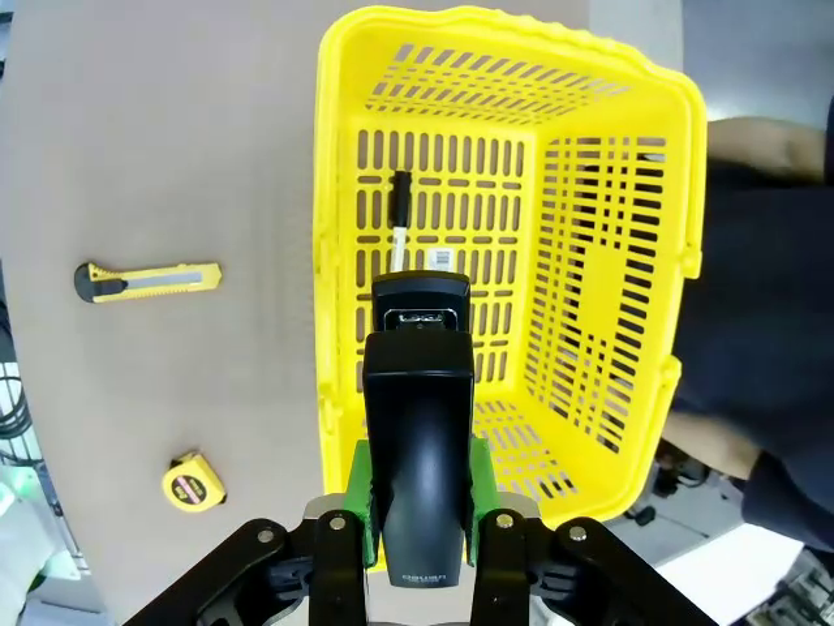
[INFO] point-to-point distance the basket at pixel (x=335, y=261)–the black cap at pixel (x=400, y=215): 18.4 cm.
[INFO] depth of the stapler: 11.1 cm.
[INFO] object width the stapler: 2.5 cm.
